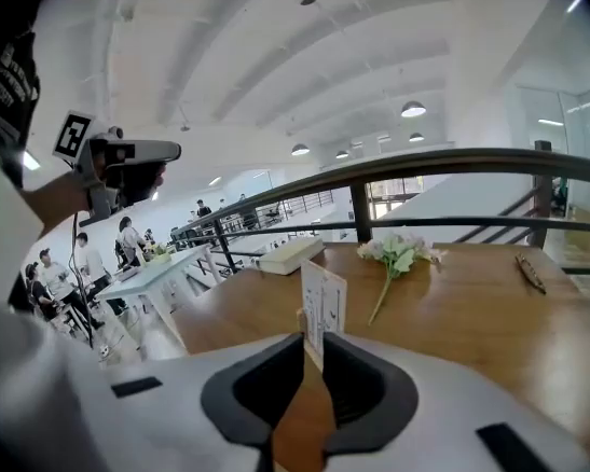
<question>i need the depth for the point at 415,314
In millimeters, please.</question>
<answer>I'd say 206 mm.</answer>
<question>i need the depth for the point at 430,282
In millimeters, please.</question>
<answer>I'd say 256 mm.</answer>
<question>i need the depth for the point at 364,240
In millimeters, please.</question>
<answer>I'd say 636 mm.</answer>
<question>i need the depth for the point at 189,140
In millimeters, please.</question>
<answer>I'd say 3783 mm.</answer>
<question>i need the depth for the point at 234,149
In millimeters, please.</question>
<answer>I'd say 4560 mm.</answer>
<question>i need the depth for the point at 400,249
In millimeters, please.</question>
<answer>I'd say 338 mm.</answer>
